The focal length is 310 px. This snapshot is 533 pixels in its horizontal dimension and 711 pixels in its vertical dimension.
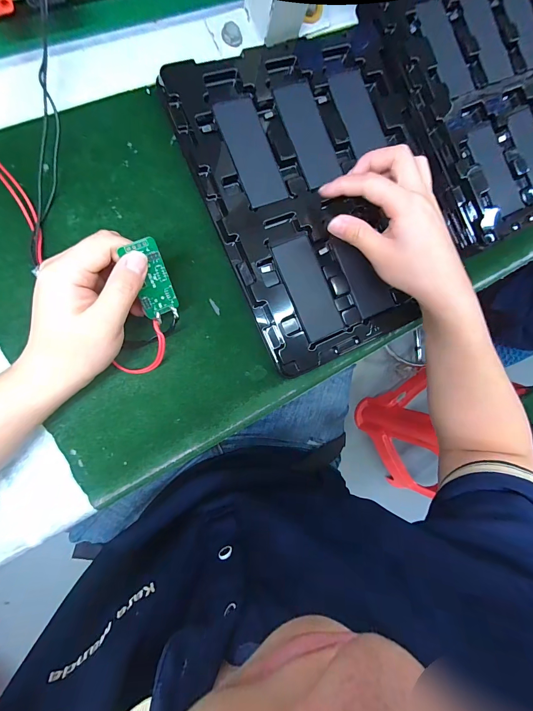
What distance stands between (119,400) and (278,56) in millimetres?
330

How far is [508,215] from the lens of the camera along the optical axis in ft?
1.045

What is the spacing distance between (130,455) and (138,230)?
19.0 cm

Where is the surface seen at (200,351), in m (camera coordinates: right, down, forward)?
(-0.058, -0.004, 0.272)

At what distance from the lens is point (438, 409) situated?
0.328 metres

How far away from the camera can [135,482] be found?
25.8 cm

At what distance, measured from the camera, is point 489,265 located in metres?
0.341

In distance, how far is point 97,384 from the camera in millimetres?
254

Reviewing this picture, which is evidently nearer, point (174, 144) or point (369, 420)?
point (174, 144)

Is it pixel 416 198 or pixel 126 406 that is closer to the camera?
pixel 416 198

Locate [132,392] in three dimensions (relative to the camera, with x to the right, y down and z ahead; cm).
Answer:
(-11.2, 3.1, 26.0)

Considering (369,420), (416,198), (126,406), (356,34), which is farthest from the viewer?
(369,420)

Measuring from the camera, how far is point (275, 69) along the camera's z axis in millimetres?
275

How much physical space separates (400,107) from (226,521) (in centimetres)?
43.1

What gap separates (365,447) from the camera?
1.111 metres

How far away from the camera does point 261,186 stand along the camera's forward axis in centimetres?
27.6

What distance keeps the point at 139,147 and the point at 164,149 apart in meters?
0.021

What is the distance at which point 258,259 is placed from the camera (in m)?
0.273

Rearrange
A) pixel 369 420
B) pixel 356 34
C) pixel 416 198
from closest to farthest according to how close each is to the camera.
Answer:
pixel 416 198 → pixel 356 34 → pixel 369 420

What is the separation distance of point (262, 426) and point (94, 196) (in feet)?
1.247

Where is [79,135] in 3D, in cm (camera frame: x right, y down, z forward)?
(-15.3, -17.9, 25.4)

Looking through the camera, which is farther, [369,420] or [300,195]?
[369,420]

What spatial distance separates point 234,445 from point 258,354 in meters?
0.240
